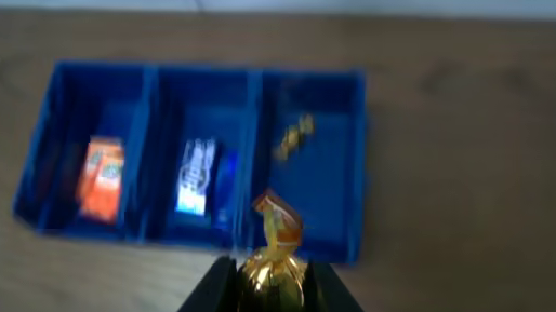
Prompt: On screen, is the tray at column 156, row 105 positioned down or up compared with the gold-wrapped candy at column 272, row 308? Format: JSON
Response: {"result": "up"}

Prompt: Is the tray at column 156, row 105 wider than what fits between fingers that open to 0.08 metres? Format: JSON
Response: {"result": true}

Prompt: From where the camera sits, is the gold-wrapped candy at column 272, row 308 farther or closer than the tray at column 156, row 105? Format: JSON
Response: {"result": "closer"}

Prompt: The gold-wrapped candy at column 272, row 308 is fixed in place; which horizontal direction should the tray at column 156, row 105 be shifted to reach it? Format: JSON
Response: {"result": "right"}

